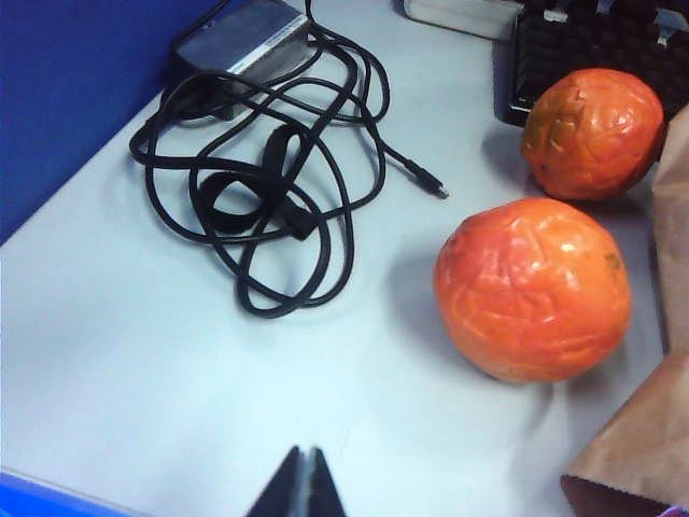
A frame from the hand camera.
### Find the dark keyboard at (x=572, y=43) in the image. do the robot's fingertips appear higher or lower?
Lower

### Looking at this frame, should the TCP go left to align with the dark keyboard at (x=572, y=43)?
No

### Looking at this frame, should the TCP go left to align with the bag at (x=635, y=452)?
No

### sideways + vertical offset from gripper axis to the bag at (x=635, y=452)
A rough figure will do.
10 centimetres to the right / 5 centimetres down

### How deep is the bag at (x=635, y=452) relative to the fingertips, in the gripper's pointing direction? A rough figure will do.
~4 centimetres

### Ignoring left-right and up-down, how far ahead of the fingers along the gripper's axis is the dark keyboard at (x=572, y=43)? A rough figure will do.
~35 centimetres

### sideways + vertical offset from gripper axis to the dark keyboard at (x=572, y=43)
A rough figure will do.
17 centimetres to the right / 4 centimetres up

